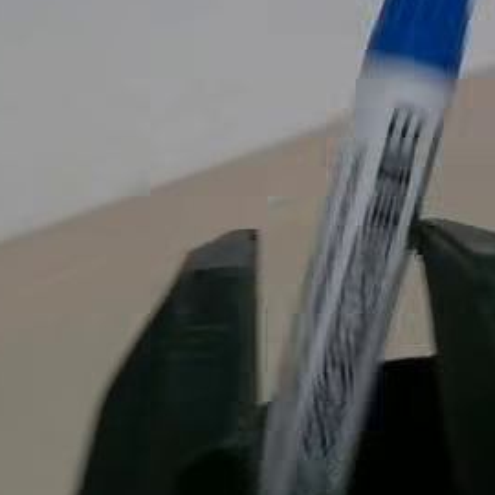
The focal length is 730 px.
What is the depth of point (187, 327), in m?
0.075
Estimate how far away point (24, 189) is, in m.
0.583
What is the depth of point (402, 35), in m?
0.099
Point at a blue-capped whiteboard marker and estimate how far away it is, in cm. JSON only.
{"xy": [318, 409], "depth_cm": 10.0}
